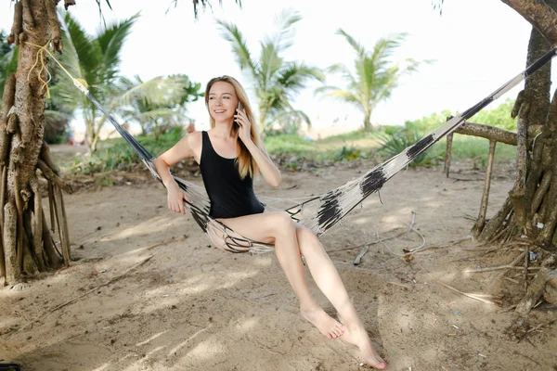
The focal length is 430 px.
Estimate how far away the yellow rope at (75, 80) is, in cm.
207.2
